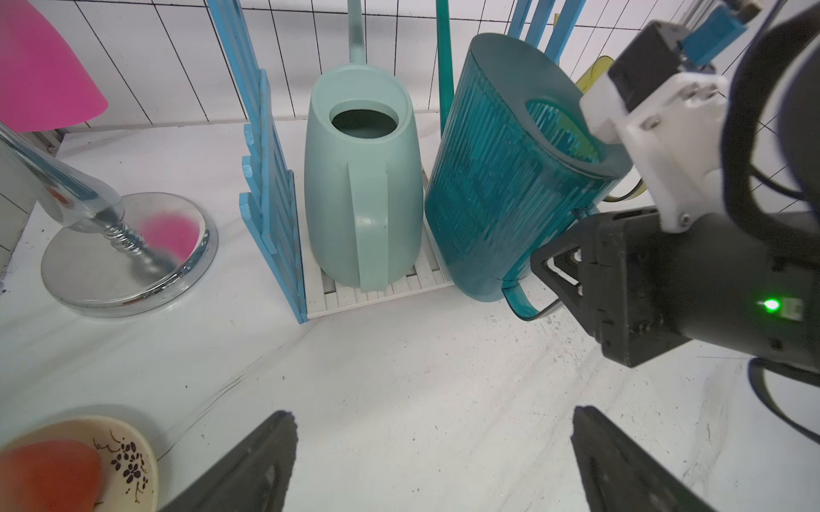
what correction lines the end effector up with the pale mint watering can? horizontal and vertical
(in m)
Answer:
Left by 0.042 meters, up by 0.051 meters
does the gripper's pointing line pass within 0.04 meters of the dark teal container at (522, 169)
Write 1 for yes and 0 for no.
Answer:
0
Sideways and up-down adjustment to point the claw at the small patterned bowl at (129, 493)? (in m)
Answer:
Left by 0.224 meters, down by 0.165 meters
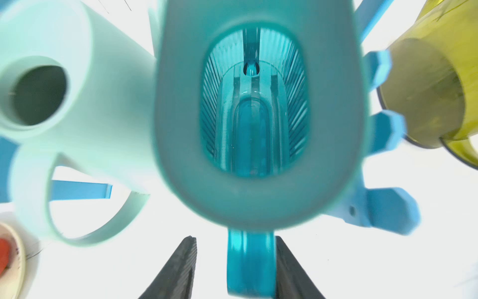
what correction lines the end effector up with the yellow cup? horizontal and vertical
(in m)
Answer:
Right by 0.230 meters, up by 0.059 meters
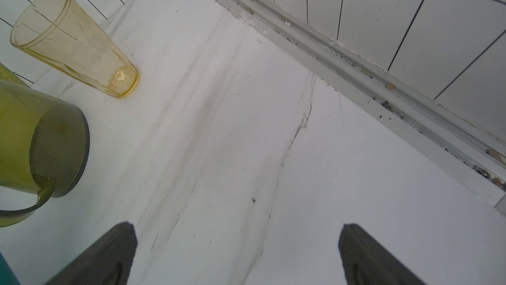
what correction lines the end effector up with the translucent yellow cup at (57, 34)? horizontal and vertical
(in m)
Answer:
Left by 0.205 meters, up by 0.054 meters
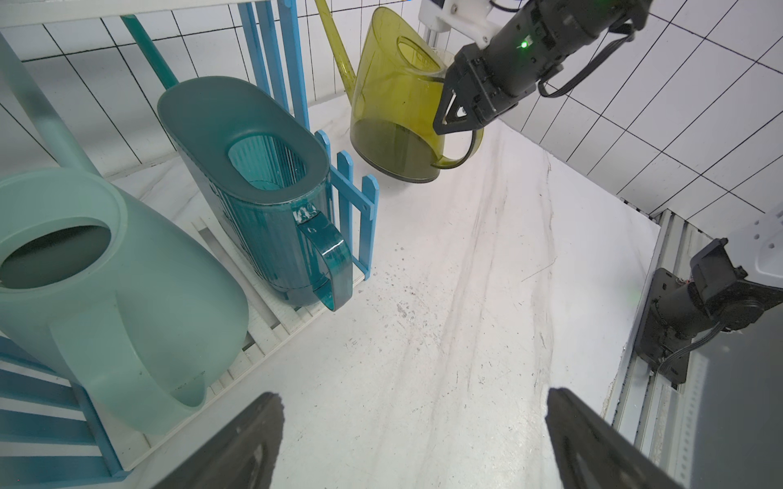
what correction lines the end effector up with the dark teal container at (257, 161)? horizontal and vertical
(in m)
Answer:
Left by 0.122 meters, up by 0.041 meters
